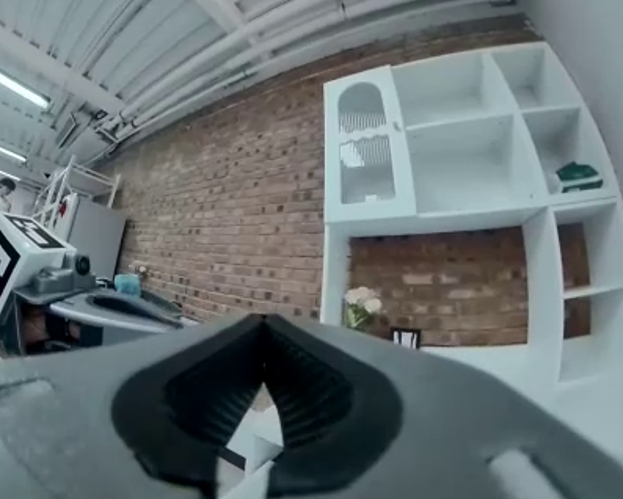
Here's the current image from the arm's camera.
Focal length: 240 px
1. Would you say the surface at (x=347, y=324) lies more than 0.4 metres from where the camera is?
yes
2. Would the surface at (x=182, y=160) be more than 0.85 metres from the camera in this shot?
yes
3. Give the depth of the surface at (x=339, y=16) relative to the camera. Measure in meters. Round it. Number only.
1.0
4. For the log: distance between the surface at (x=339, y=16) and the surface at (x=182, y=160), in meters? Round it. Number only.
1.8
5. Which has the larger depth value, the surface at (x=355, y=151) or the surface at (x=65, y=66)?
surface at (x=65, y=66)
